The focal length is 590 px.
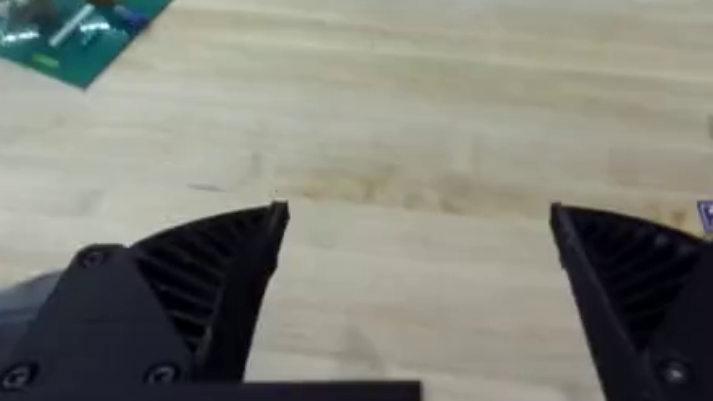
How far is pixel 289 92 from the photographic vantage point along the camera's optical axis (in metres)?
0.606

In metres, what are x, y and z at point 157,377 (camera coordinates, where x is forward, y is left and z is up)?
(0.114, 0.036, -0.032)

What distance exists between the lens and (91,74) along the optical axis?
636mm

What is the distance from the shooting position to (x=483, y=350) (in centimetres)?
45.9

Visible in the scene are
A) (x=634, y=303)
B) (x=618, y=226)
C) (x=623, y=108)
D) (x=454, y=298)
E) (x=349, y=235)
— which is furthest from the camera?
(x=623, y=108)

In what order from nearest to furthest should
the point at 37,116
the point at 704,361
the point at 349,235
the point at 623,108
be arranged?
the point at 704,361
the point at 349,235
the point at 623,108
the point at 37,116

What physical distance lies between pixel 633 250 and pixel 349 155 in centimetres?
42.8

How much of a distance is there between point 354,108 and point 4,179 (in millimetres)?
331

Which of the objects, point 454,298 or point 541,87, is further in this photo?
point 541,87

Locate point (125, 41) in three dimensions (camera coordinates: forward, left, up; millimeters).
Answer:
(658, 250, 175)

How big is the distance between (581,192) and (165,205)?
0.375 meters

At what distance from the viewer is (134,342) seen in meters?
0.123

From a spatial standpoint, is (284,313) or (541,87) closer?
(284,313)

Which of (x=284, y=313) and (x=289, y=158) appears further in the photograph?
(x=289, y=158)

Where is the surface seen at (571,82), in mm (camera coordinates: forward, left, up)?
(582, -221, 121)

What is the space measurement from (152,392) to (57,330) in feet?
0.104

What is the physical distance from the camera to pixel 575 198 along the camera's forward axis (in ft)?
1.687

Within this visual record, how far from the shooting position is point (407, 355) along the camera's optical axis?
1.518ft

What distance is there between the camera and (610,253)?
14.4 centimetres

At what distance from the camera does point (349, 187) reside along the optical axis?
543 millimetres

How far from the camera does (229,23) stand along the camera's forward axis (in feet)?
2.180

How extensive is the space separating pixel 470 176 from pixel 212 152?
24.6 cm

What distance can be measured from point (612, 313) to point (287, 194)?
0.435 m
